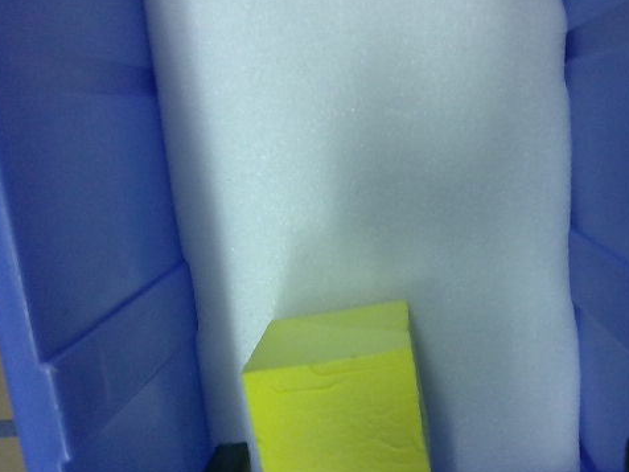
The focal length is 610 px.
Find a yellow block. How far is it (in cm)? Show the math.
Location: (331, 380)
Edge pixels: (253, 425), (419, 399)
Size in pixels = √((419 - 253)² + (425 - 399)²) = 168 px
Physical size ≈ 6.0 cm
Distance from the camera = focal length · physical size / size in pixels = 610 · 6.0 / 168 = 21.8 cm
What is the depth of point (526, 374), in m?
0.277
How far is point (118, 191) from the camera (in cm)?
22.3
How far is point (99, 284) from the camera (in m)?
0.204
